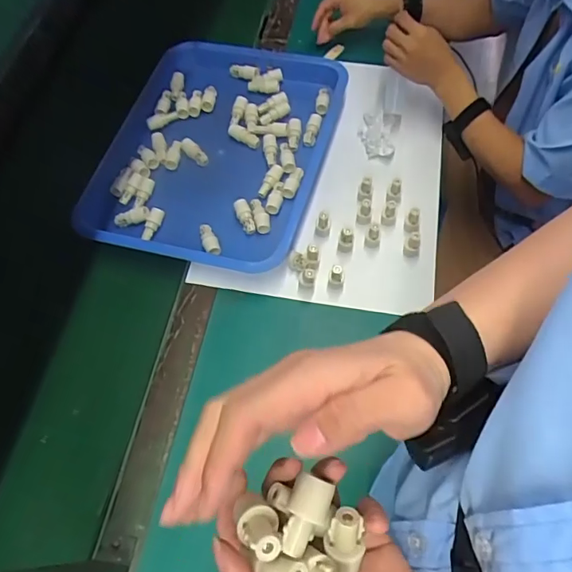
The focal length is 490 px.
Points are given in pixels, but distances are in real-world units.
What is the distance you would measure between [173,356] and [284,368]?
44.7 cm

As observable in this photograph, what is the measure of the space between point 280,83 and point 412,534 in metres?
0.78

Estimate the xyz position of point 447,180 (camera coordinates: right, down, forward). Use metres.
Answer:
(0.277, -0.182, 0.834)

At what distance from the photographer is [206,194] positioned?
0.75 metres

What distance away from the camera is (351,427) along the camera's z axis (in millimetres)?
219

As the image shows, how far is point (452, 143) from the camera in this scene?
0.79 meters

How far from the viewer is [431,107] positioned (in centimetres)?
85.2

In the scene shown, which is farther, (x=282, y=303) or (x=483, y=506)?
(x=282, y=303)

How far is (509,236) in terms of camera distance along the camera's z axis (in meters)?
0.88

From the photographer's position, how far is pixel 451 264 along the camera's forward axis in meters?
0.90

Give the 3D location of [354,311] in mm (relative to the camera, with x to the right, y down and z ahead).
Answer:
(96, 36, 678)

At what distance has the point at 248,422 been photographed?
216 millimetres

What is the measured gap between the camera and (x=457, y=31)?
0.99m

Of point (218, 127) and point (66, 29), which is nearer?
point (218, 127)

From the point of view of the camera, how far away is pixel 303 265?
2.276 ft

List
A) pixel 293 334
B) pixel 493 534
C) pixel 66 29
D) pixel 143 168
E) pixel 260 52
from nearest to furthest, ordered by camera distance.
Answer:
pixel 493 534
pixel 293 334
pixel 143 168
pixel 260 52
pixel 66 29

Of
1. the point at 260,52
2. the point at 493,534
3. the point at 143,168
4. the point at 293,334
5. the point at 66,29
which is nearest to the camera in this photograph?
the point at 493,534

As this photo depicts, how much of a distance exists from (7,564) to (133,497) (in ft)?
0.56

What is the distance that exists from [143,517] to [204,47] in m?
0.79

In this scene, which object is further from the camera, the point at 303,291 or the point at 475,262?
the point at 475,262

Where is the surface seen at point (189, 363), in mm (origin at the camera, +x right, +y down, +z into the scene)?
(-130, 105, 653)

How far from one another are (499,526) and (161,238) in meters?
0.63

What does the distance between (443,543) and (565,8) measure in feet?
2.14
